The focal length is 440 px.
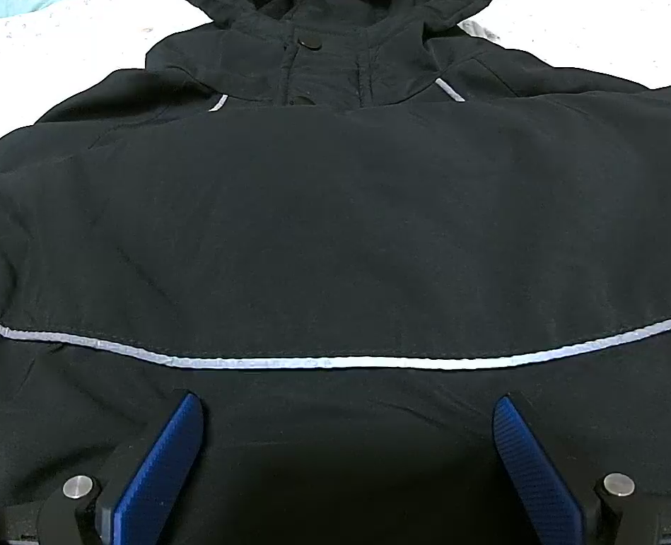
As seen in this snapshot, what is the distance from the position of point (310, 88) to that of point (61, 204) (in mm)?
132

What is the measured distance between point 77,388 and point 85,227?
6.2cm

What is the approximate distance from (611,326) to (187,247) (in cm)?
14.0

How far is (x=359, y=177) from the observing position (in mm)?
145

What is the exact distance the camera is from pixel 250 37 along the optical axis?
0.768ft

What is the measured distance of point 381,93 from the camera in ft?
0.671

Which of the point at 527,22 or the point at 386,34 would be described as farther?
the point at 527,22

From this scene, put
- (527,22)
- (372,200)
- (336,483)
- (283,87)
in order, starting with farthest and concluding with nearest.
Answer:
1. (527,22)
2. (283,87)
3. (372,200)
4. (336,483)

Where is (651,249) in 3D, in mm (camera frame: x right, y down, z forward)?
(111, -9, 124)

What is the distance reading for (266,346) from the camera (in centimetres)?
12.4

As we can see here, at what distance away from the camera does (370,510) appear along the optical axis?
0.097 meters

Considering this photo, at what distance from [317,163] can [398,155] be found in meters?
0.028

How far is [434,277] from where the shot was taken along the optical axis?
0.421 feet

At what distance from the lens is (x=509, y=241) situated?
13.1 cm

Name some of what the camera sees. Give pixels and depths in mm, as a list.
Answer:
- black hooded jacket [351,208]: 139 mm

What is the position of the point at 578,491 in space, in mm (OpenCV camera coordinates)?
(45, 40, 64)

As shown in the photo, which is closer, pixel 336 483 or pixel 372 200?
pixel 336 483

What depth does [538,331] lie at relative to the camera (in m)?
0.118
